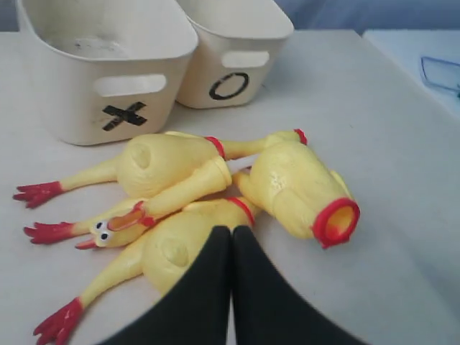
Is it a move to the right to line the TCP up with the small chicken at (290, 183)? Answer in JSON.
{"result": true}
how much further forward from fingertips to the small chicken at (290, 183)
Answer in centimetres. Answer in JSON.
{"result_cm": 21.7}
